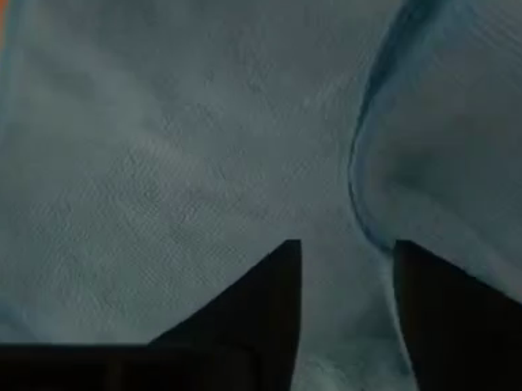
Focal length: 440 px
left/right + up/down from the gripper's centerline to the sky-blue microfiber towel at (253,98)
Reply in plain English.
Translate 30 millimeters left and 34 millimeters up.
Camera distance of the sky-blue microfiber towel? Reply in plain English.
Around 141 millimeters.
